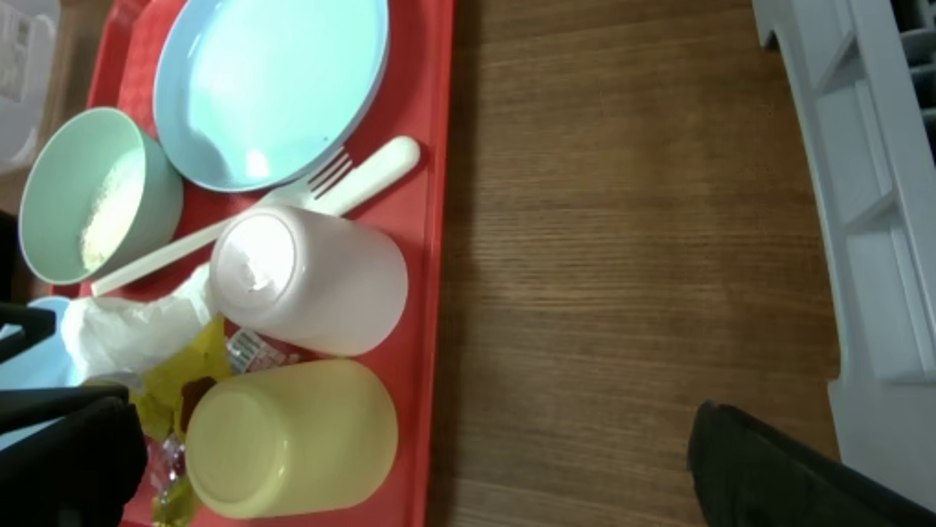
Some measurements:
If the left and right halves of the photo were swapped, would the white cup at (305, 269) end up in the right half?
yes
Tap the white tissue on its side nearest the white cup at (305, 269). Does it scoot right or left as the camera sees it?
left
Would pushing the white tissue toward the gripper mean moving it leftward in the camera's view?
no
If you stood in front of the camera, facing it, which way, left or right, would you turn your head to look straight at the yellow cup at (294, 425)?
right
